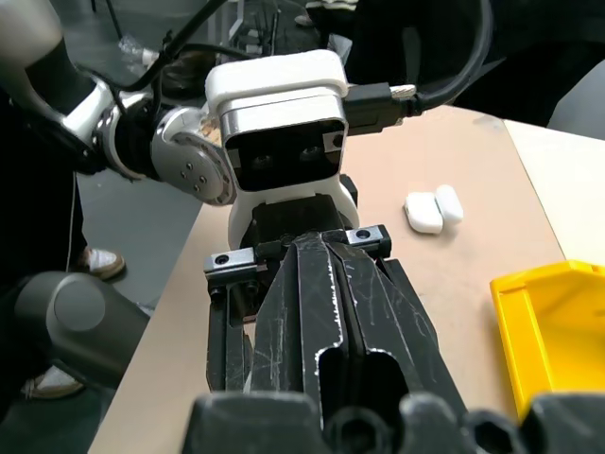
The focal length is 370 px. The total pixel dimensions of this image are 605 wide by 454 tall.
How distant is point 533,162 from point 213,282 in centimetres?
54.2

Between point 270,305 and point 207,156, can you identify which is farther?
point 207,156

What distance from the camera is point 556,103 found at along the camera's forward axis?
35.51 inches

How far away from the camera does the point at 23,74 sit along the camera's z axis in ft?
0.893

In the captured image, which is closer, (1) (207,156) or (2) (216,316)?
(2) (216,316)

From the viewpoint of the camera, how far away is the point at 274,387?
0.057 metres

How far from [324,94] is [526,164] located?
1.672 ft

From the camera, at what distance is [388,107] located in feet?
0.466

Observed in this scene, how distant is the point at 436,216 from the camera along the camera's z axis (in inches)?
14.72

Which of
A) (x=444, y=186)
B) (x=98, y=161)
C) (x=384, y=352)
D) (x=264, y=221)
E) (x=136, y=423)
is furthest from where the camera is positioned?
(x=444, y=186)

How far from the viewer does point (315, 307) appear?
2.57 inches

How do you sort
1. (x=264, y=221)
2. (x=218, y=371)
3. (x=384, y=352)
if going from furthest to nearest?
(x=264, y=221)
(x=218, y=371)
(x=384, y=352)

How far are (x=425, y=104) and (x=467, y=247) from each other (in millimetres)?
275

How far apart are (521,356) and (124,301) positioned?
40.6 centimetres

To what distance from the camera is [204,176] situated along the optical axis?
0.248m

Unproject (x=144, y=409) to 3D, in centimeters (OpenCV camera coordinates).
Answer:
(-10.0, 11.9, 24.2)

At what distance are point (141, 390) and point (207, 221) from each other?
6.31 inches

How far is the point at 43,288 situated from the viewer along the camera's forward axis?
0.406 metres

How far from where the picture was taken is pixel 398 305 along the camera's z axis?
0.068m

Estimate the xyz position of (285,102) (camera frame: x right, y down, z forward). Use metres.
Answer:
(-0.004, -0.039, 0.118)

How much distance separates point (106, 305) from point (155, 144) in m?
0.246

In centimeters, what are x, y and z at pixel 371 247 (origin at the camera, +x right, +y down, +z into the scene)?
(2.8, 0.8, 14.1)

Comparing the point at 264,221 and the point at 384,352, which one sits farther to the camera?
the point at 264,221
